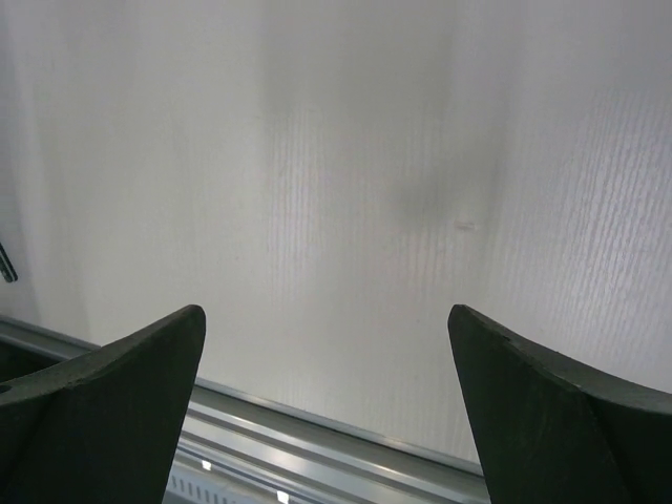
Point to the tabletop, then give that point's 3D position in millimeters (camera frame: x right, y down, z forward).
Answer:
(347, 158), at (7, -65, 275)

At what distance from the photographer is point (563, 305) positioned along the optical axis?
9.60 inches

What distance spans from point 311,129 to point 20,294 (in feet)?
1.390

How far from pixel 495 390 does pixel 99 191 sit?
15.06 inches

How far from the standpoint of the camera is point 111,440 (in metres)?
0.087

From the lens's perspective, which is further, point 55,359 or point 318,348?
point 55,359

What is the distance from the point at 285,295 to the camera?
0.322 m

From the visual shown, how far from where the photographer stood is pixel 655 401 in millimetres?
69

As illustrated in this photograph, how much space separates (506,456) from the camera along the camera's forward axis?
4.01 inches

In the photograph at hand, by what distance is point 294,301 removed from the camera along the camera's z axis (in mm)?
320

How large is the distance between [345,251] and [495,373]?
0.190 metres

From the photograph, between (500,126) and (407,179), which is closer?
(500,126)

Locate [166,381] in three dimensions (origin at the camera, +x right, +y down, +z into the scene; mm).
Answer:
(-48, 35, 115)

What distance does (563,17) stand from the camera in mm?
209

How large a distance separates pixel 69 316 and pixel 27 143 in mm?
184

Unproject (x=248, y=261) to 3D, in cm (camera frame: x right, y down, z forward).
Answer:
(-7.0, 0.5, 32.8)

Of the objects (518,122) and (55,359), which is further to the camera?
(55,359)

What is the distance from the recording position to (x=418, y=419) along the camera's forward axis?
0.306 metres
